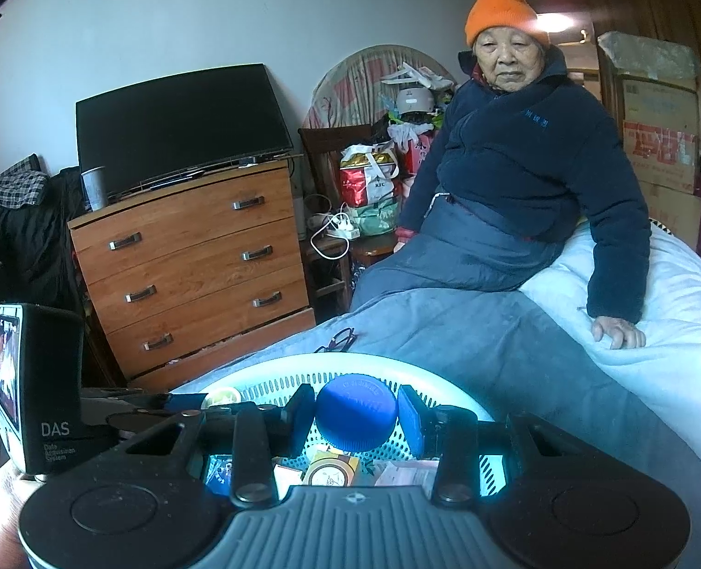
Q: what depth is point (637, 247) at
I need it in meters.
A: 0.496m
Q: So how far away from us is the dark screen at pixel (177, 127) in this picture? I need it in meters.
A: 1.153m
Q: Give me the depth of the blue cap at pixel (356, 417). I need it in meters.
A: 0.118m
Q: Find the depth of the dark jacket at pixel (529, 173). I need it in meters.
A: 0.608m
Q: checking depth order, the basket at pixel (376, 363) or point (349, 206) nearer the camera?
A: The basket at pixel (376, 363)
